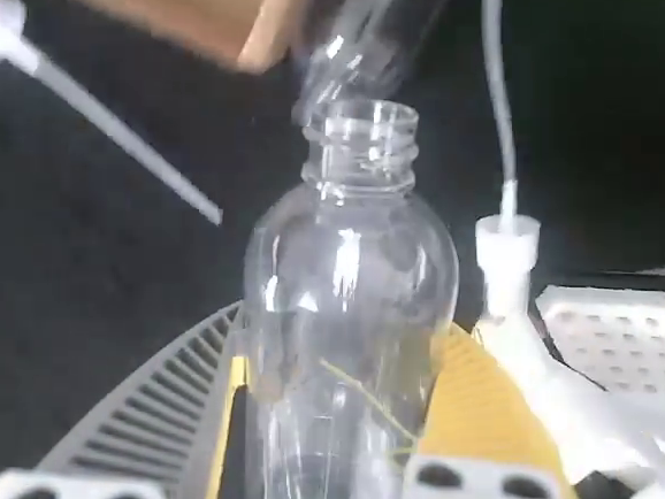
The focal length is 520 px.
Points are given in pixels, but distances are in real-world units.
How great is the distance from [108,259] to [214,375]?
0.536 ft

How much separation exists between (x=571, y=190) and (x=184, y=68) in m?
0.16

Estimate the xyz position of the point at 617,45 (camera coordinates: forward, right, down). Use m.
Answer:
(0.194, 0.104, -0.075)

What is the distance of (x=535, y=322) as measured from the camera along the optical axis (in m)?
0.23

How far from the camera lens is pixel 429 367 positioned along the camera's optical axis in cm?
10.9

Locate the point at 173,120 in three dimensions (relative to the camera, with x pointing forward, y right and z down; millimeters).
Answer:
(218, -67, -55)

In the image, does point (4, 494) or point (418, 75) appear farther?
point (418, 75)

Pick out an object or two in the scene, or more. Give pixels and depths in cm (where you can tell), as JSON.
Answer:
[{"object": "cardboard box", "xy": [190, 17], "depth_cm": 19.8}, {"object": "clear bottle", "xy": [352, 200]}]

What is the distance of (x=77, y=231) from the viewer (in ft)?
0.79

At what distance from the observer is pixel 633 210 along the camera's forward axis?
215 millimetres

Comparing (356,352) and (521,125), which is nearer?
(356,352)

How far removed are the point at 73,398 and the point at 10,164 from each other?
0.12m

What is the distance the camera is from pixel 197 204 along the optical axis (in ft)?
0.76

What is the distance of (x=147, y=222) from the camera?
236mm

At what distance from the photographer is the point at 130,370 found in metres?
0.27

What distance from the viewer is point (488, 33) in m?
0.20

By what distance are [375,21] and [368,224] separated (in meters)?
0.09
